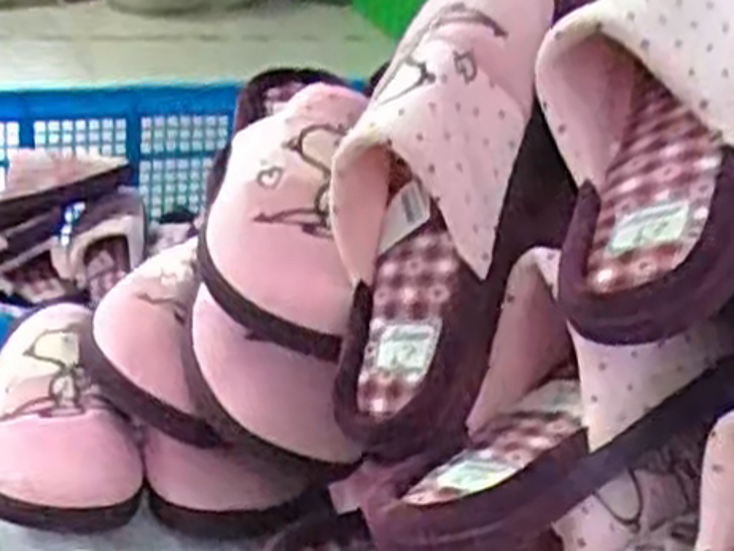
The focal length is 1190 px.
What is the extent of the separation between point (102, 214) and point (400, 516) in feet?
3.36

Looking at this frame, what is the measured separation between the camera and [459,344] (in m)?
0.53

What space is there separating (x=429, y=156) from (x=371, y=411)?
0.12m

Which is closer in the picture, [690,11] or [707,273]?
[707,273]

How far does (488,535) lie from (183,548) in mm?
233

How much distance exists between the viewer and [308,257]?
593mm

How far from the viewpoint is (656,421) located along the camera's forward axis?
1.685ft

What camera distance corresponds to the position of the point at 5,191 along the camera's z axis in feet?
4.52

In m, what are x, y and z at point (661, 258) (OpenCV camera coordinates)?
(0.113, -0.006, 0.473)

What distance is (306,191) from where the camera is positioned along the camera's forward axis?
0.60 meters

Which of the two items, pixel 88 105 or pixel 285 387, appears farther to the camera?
pixel 88 105

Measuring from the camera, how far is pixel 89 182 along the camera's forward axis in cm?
139.1

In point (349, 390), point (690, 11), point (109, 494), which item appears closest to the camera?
point (690, 11)

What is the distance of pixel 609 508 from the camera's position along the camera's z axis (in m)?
0.49

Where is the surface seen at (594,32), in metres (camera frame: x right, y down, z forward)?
(0.097, -0.104, 0.528)

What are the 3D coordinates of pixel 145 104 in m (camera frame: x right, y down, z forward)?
(-0.286, -0.221, 1.535)

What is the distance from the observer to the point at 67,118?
1480mm

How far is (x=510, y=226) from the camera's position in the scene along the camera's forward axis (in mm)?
536

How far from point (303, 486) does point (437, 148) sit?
21.4 cm

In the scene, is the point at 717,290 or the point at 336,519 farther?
the point at 336,519

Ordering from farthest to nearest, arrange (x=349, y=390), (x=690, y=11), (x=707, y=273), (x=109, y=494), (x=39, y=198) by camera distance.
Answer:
(x=39, y=198), (x=109, y=494), (x=349, y=390), (x=690, y=11), (x=707, y=273)

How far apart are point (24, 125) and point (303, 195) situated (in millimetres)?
914

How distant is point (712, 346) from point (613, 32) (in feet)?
0.46
